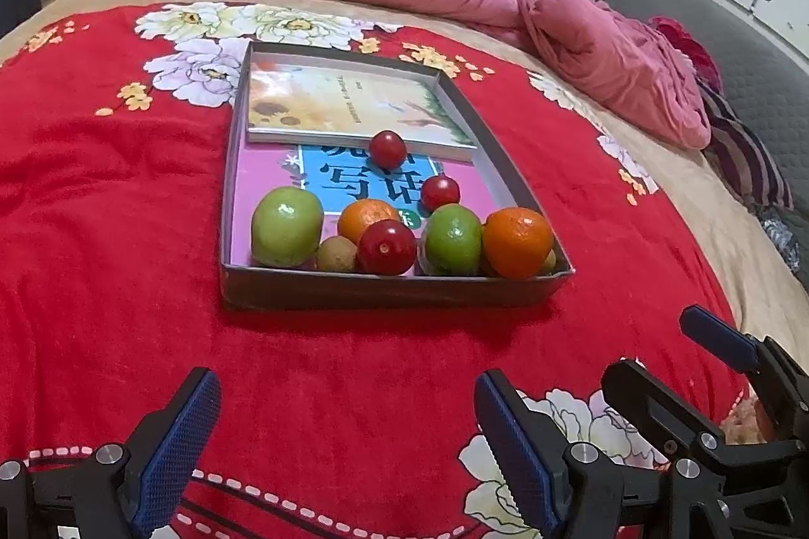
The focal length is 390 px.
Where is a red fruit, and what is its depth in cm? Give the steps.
Position in the image: (388, 246)
Edge pixels: (357, 247), (417, 247)
Size in the image = 417 - 357 = 60 px
True size ≈ 3.1 cm
Distance from the camera = focal length * true size / size in the image = 390 * 3.1 / 60 = 20.1 cm
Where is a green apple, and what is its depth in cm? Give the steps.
Position in the image: (287, 227)
Edge pixels: (251, 227), (322, 227)
Size in the image = 322 - 251 = 71 px
True size ≈ 3.8 cm
Distance from the camera = focal length * true size / size in the image = 390 * 3.8 / 71 = 20.9 cm
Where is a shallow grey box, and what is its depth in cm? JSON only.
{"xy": [391, 292], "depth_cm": 20.9}
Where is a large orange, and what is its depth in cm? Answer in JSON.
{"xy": [517, 242], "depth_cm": 19.8}
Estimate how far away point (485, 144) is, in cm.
33.9
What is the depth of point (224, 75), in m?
0.349
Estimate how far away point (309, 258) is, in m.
0.213
